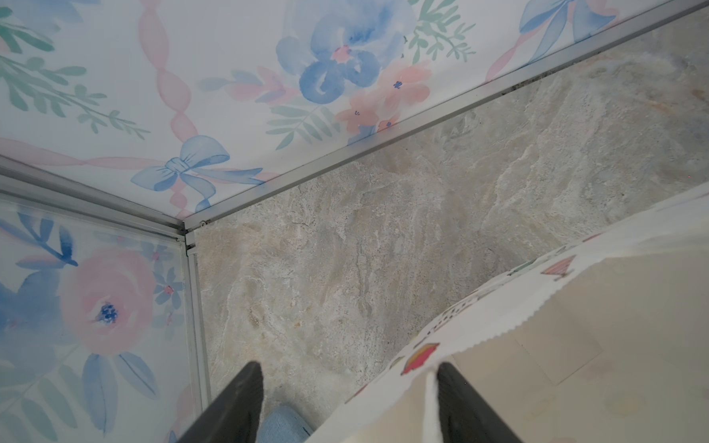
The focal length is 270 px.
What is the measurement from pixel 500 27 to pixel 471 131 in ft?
0.40

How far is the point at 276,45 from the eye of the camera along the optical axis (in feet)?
0.91

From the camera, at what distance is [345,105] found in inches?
14.88

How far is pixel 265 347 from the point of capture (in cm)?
37.8

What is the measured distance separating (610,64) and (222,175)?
0.57 m

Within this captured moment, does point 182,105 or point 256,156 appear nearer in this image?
point 182,105

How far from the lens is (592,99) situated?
0.35 meters

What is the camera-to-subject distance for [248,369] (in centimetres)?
8.6

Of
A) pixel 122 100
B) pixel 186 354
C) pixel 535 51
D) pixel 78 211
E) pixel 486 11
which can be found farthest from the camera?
pixel 186 354

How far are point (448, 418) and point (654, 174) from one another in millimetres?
414

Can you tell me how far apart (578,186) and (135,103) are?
51.8 centimetres

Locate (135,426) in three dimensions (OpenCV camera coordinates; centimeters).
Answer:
(-28.5, 25.0, 34.4)

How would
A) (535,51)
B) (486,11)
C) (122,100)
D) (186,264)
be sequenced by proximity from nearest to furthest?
1. (122,100)
2. (486,11)
3. (535,51)
4. (186,264)

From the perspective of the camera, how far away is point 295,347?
36.8cm

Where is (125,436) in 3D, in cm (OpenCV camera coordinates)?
(-28.6, 25.1, 33.0)

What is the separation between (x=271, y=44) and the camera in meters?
0.28

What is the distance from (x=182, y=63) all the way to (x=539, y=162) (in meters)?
0.43

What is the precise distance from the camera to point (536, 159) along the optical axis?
0.35 m

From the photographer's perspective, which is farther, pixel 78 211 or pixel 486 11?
pixel 78 211

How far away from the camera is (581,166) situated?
336mm

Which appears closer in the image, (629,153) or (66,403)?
(66,403)

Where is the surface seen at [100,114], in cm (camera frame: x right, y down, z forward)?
(-27.0, -10.6, 28.1)

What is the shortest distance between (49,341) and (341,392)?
339mm
